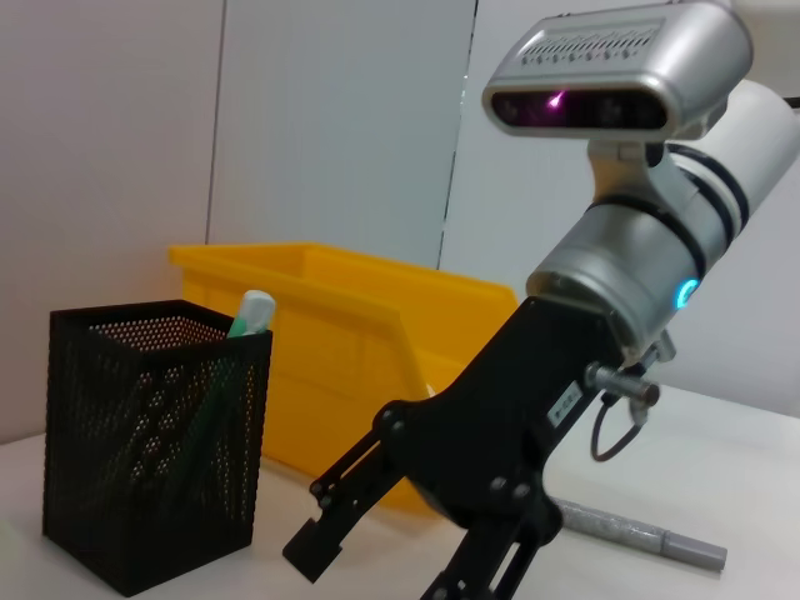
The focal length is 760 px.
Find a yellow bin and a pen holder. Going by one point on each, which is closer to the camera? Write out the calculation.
Yellow bin: pixel (370, 330), depth ≈ 41.3 cm
Pen holder: pixel (156, 399), depth ≈ 31.5 cm
Depths: 31.5 < 41.3
Closer to the camera: pen holder
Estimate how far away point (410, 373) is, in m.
0.401
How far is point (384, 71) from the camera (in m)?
0.732
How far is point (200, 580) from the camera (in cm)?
34.5
